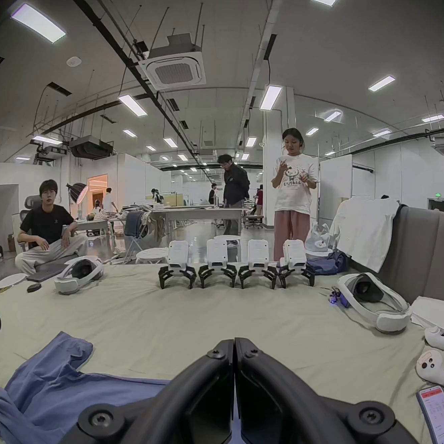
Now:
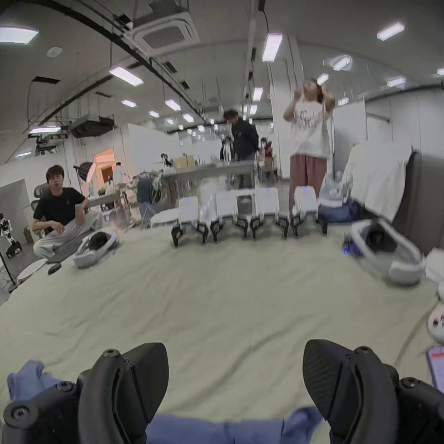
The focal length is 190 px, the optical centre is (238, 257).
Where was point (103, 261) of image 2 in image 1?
[85, 291]
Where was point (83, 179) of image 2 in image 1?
[73, 199]
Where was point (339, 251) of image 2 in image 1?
[327, 302]
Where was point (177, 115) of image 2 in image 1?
[172, 153]
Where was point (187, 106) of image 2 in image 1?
[184, 146]
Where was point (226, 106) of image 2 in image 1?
[220, 151]
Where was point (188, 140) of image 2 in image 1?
[180, 179]
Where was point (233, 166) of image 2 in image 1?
[221, 210]
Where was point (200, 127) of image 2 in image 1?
[192, 168]
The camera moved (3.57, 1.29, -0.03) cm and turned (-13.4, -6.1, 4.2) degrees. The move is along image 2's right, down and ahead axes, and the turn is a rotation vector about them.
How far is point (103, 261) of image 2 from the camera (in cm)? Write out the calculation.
Match in image 1: (85, 291)
Lens distortion: too large to triangulate
Depth: about 74.2 cm
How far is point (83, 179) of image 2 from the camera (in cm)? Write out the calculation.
Match in image 1: (73, 199)
Lens distortion: too large to triangulate
Depth: about 486.1 cm
